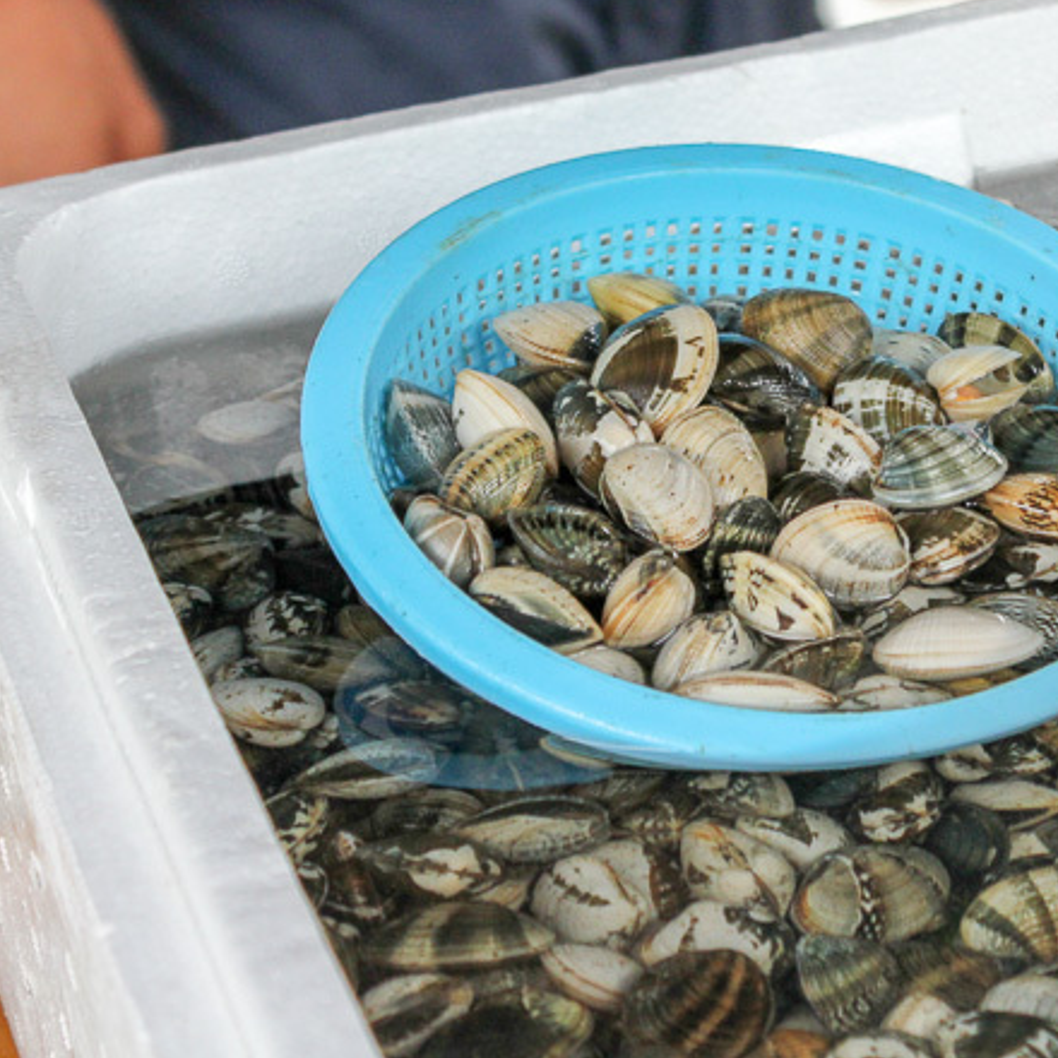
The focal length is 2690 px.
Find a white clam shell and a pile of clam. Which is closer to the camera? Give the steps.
White clam shell: at (955, 645), depth ≈ 58.1 cm
Pile of clam: at (775, 496), depth ≈ 64.1 cm
Depths: 58.1 < 64.1
Answer: white clam shell
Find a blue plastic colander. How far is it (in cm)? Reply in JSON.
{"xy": [712, 260], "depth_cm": 68.5}
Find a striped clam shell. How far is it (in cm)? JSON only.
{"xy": [1049, 508], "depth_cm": 62.1}
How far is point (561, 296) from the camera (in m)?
0.679
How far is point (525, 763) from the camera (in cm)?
56.5
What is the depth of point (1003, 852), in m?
0.556
